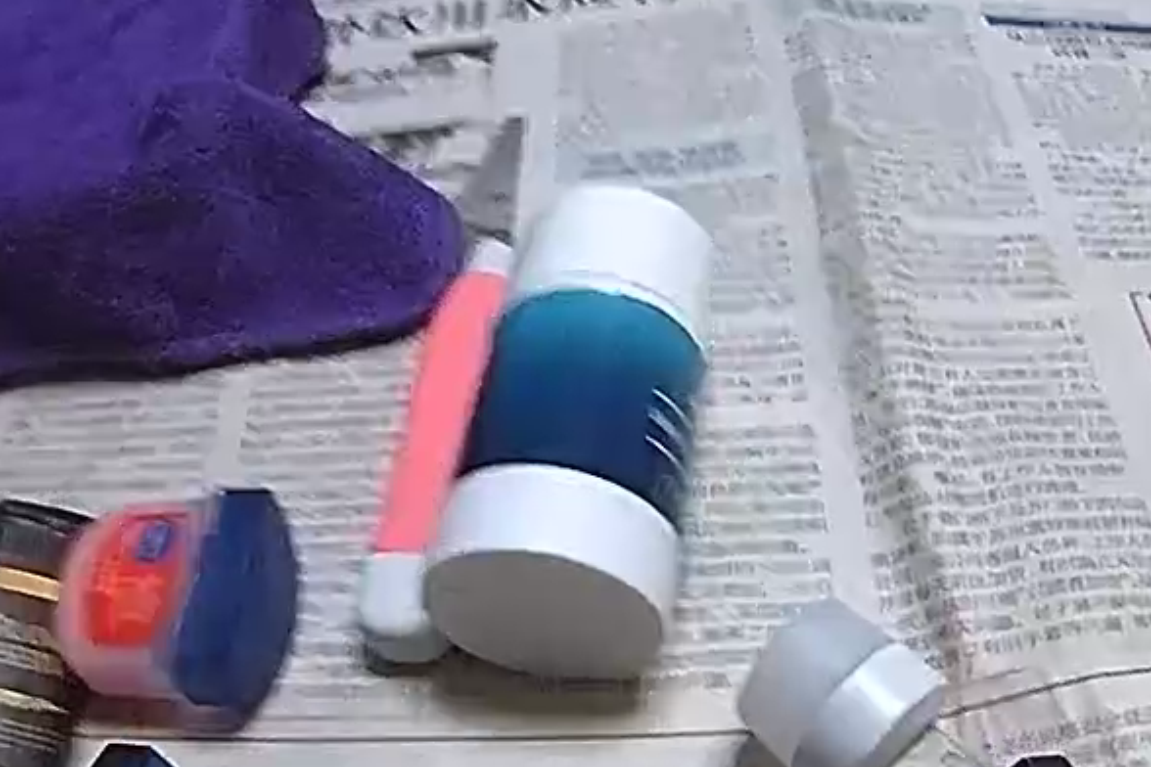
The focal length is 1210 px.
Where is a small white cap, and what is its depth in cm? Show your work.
Location: (834, 701)
Opposite edges: (765, 646), (903, 756)
Size in pixels = sqrt((903 - 765)^2 + (756 - 646)^2) = 176 px
Physical size: about 2.4 cm
Distance = focal length * physical size / size in pixels = 1210 * 2.4 / 176 = 16.5 cm
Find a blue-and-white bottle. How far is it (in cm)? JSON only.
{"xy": [590, 427], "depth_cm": 17.1}
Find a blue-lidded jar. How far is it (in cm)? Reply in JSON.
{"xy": [188, 603], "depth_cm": 17.5}
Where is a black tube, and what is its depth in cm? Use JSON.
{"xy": [2, 701], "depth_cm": 17.6}
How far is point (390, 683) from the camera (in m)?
0.185
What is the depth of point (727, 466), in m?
0.205
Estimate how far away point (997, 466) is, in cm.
19.5
